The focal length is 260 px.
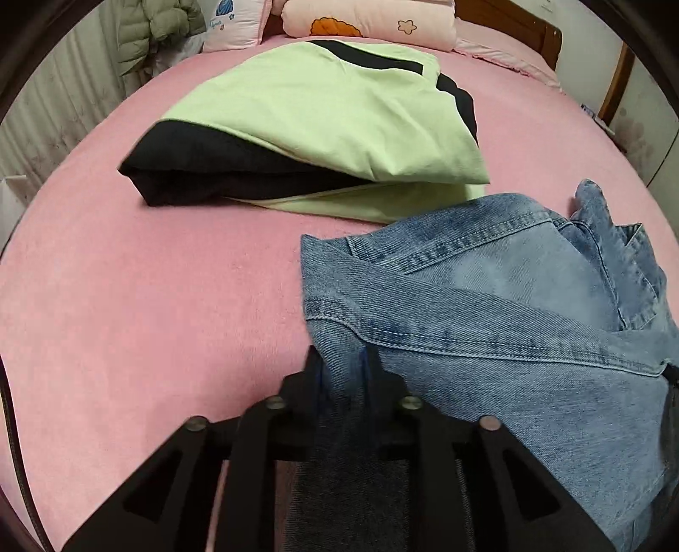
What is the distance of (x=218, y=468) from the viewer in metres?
0.06

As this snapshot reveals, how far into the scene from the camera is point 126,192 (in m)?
0.18

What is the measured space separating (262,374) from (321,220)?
9.4 cm

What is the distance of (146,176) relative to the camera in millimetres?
141

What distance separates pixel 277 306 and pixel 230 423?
6.5cm

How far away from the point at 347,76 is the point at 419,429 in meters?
0.26

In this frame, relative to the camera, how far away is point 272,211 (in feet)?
0.52

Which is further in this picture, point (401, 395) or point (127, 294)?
point (127, 294)

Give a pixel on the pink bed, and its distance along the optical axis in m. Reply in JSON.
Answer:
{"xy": [149, 297], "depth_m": 0.127}

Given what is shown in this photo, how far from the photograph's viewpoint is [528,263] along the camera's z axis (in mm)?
131

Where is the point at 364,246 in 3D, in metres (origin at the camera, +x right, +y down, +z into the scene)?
(0.014, -0.023, 0.140)

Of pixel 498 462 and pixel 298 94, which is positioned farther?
pixel 298 94

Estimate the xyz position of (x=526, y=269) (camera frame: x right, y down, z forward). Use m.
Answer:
(0.116, -0.012, 0.130)

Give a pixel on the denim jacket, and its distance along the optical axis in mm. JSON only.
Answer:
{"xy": [488, 331], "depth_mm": 113}

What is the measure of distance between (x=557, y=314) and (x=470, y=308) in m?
0.07

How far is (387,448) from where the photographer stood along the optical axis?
0.06 meters

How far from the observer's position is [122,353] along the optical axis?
110 mm

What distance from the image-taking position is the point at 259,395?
0.10m

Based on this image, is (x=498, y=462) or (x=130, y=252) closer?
(x=498, y=462)
